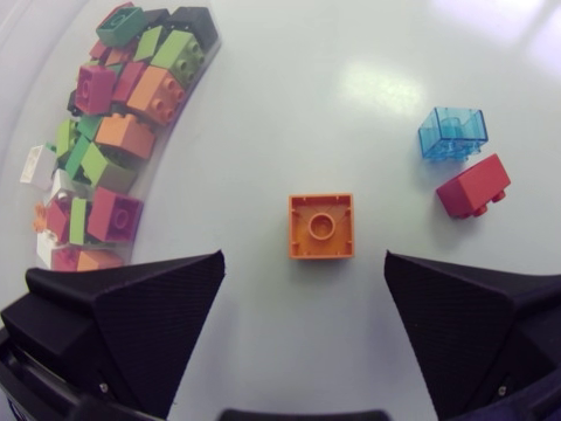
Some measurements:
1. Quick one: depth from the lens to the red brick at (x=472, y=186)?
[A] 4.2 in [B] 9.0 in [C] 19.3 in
[A]
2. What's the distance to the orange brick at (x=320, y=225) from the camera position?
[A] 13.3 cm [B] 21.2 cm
[A]
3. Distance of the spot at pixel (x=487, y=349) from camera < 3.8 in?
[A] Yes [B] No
[A]
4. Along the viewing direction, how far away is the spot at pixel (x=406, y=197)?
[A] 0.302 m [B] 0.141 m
[B]
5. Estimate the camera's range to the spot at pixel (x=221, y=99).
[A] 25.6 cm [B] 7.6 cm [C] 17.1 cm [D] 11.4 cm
[C]
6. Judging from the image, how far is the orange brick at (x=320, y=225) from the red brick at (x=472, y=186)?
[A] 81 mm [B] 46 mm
[A]
